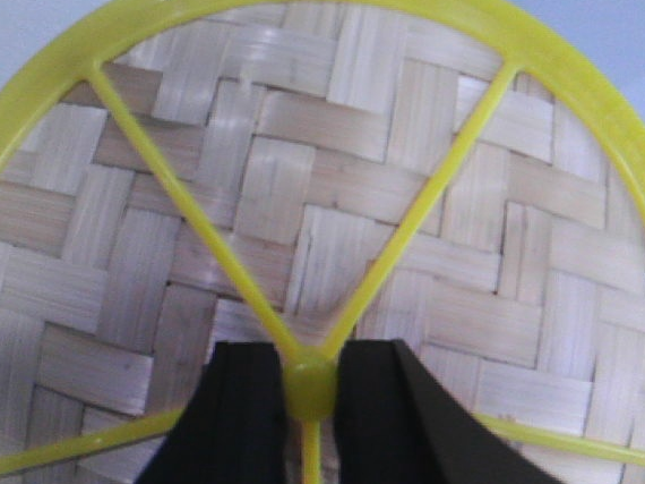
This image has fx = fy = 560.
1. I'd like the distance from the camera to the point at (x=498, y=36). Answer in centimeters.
15.5
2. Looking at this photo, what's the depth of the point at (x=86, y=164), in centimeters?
13.9
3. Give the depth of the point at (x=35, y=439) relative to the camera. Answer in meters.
0.129
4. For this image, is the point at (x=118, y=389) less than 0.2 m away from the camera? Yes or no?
yes
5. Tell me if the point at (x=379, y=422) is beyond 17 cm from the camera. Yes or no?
no
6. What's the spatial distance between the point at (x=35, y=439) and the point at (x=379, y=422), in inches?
3.4
